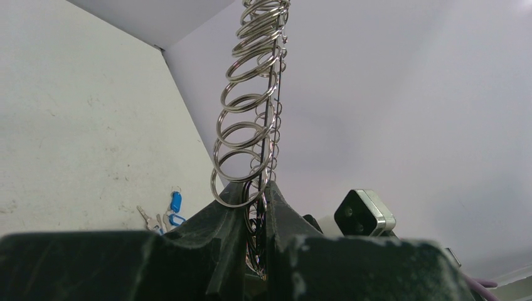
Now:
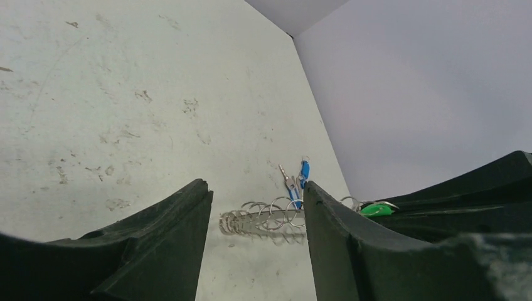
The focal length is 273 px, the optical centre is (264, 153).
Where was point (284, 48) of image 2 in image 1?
[149, 64]
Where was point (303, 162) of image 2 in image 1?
[174, 194]
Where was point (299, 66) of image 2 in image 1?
[170, 82]
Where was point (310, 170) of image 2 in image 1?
[183, 200]
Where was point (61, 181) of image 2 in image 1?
out of view
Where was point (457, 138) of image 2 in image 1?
[323, 146]
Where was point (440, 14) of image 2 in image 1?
[298, 33]
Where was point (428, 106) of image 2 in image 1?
[297, 119]
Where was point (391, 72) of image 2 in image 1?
[262, 86]
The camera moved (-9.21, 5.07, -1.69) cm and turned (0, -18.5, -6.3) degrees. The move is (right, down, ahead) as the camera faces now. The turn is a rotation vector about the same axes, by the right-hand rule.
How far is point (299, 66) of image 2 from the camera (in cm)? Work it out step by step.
Same point in image 1: (170, 82)
Lens distortion: small
Corrected for the turn = (170, 82) rotated by (0, 18.5, 6.3) degrees = (269, 81)
Shift in x = 269 − 299 = -30 px
Pixels from centre = 269 − 264 = 5 px
Depth = (focal length × move right − pixels from centre × move ahead) / shift = (273 × (-9.21) − 5 × (-1.69)) / (-30) = (-2514.33 − (-8.45)) / (-30) = -2505.88 / (-30) = 83.5 cm
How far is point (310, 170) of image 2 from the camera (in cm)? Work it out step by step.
Same point in image 1: (183, 200)
Lens distortion: small
Corrected for the turn = (183, 200) rotated by (0, 18.5, 6.3) degrees = (269, 194)
Shift in x = 269 − 310 = -41 px
Pixels from centre = 269 − 264 = 5 px
Depth = (focal length × move right − pixels from centre × move ahead) / shift = (273 × (-9.21) − 5 × (-1.69)) / (-41) = (-2514.33 − (-8.45)) / (-41) = -2505.88 / (-41) = 61.1 cm
